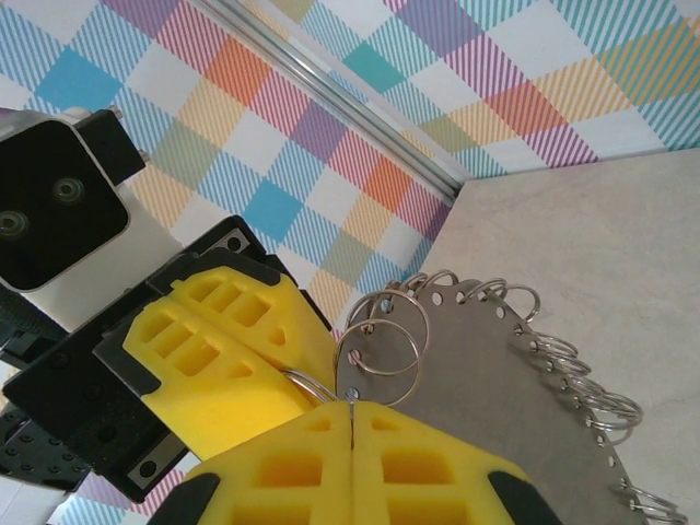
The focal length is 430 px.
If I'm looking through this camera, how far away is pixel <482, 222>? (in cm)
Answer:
Approximately 75.3 cm
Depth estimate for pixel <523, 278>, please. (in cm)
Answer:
Approximately 61.2 cm
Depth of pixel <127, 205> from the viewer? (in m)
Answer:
Approximately 0.147 m
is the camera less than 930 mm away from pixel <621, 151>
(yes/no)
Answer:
Yes
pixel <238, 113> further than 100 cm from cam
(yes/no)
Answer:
No
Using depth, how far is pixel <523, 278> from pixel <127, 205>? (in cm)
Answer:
Approximately 57.2 cm
